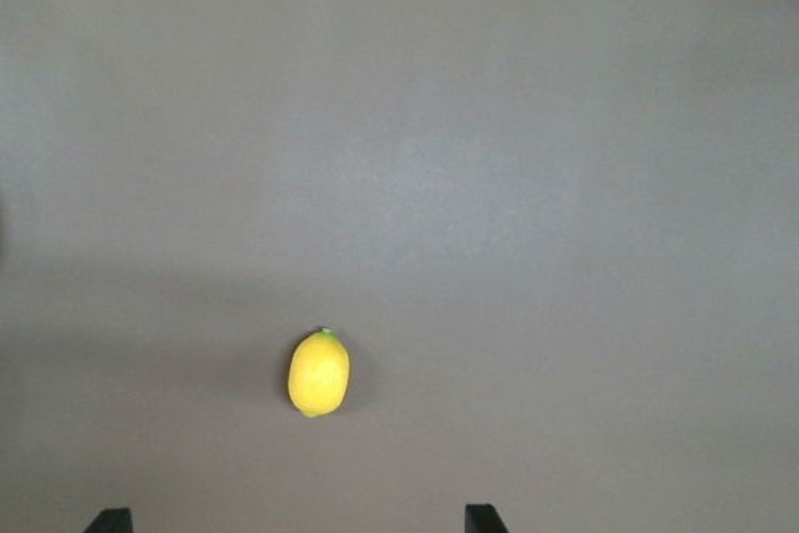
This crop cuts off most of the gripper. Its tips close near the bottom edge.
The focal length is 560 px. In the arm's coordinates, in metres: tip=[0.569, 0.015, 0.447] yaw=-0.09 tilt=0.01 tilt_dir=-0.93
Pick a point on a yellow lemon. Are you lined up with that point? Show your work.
Yellow lemon: pixel (320, 372)
Spot straight below the gripper: (319, 311)
Offset right in the image ≈ 0.000 m
Offset up in the image ≈ -0.054 m
Image right, in the arm's axes = (cos(yaw), sin(yaw)) = (cos(-0.09), sin(-0.09)) = (0.996, -0.090)
Image up, in the arm's axes = (-sin(yaw), cos(yaw)) = (0.090, 0.996)
Move = offset right × image right + offset up × image up = 0.000 × (0.996, -0.090) + (-0.054) × (0.090, 0.996) = (-0.005, -0.054) m
Goal = tip + move = (0.569, 0.015) + (-0.005, -0.054) = (0.564, -0.039) m
Length of the move = √((-0.005)² + (-0.054)²) = 0.054 m
Lined up (within 0.02 m)? 0.054 ≥ 0.02, so no
